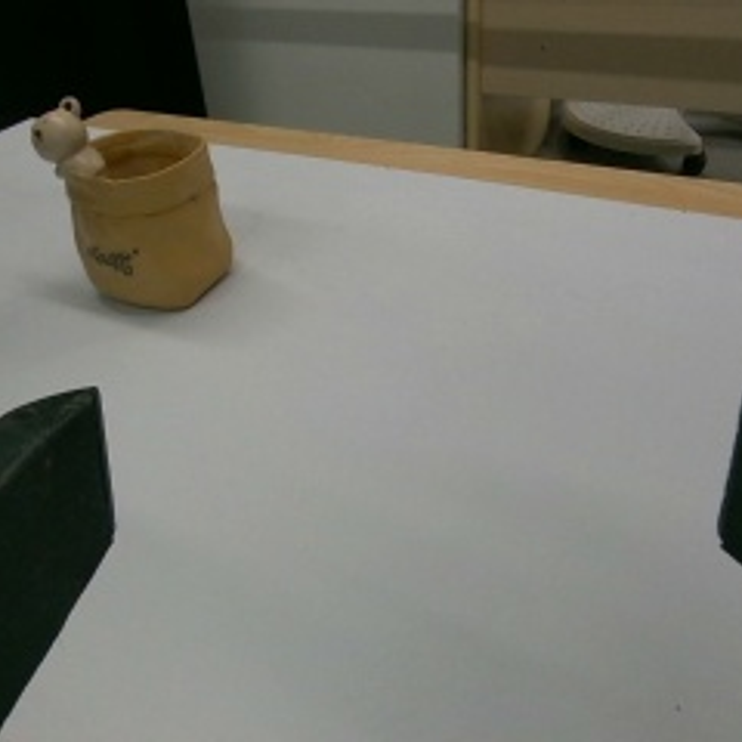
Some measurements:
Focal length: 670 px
The tan holder cup at (153, 239) would fall on which page of a book spread, left or right, if the image is printed as-is?
left
If a printed copy of the photo were rotated by 180 degrees once, where would the tan holder cup at (153, 239) be, right or left?
right
